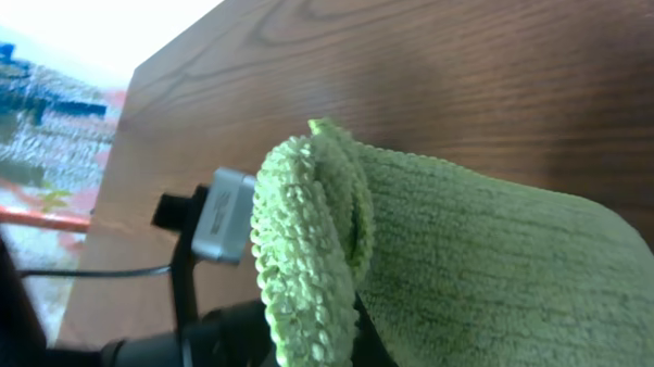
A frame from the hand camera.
[INFO] distance from pixel <482, 341> to pixel <142, 81> (cm): 78.2
[INFO] closer: pixel <436, 135> or pixel <304, 200>: pixel <304, 200>
[INFO] pixel <142, 81> or pixel <444, 103> nearer camera: pixel <444, 103>
[INFO] pixel <535, 62> distance from pixel <540, 100> (cm): 2.2
[INFO] pixel <540, 100> observed depth (cm): 17.5
[INFO] pixel <535, 62> camera depth (cm): 18.2
